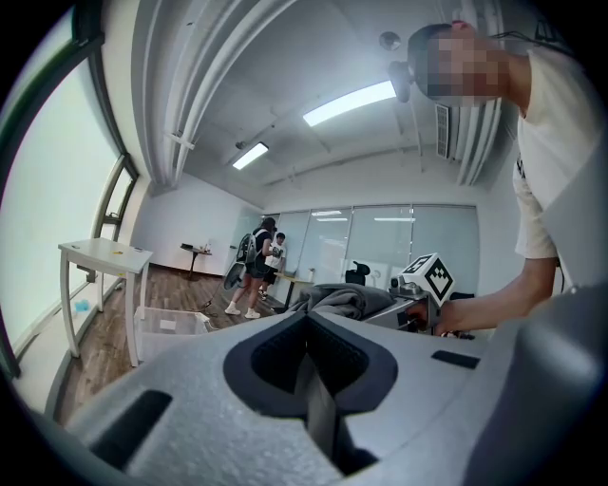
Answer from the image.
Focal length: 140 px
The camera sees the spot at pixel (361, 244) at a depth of eight feet.
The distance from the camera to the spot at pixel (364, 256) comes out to eight feet.
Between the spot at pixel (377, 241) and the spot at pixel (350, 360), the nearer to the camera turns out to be the spot at pixel (350, 360).
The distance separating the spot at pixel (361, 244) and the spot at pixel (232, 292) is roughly ten feet.
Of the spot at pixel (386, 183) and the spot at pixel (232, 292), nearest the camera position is the spot at pixel (386, 183).
